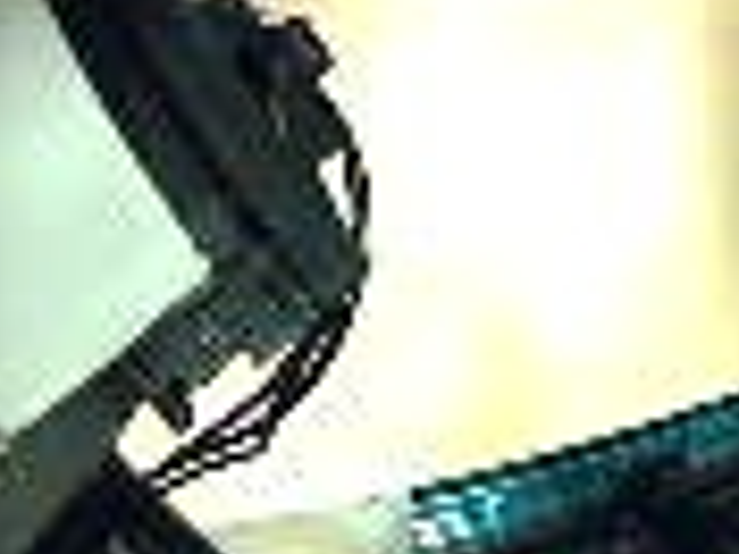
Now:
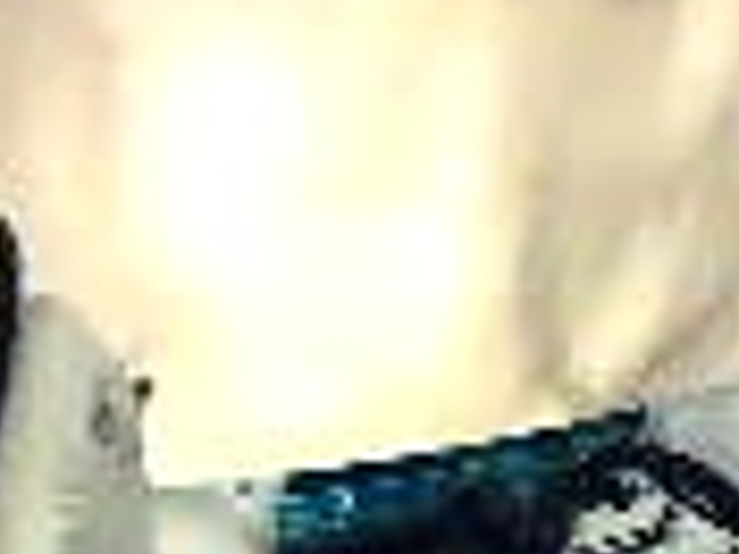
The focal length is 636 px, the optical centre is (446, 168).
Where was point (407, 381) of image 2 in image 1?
[547, 367]
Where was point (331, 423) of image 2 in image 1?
[456, 427]
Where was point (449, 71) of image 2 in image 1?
out of view
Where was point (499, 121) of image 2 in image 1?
[625, 14]
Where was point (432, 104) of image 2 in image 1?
[527, 2]
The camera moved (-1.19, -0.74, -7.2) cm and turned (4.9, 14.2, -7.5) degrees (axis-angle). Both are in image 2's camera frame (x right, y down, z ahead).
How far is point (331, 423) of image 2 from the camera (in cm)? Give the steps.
Same point in image 1: (456, 427)
Lens distortion: too large to triangulate
Depth by eye ≈ 29.0 cm
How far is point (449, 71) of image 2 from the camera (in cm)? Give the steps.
Same point in image 1: out of view, so can't triangulate
Depth by eye ≈ 26.9 cm
